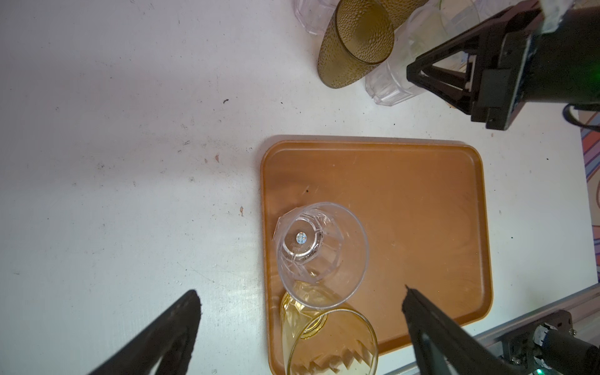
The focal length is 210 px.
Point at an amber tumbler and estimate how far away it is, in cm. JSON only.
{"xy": [357, 44], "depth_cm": 22.0}
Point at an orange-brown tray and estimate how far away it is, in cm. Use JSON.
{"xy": [411, 189], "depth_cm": 32.4}
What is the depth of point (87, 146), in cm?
20.8
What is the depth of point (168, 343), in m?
0.07
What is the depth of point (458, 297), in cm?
34.3
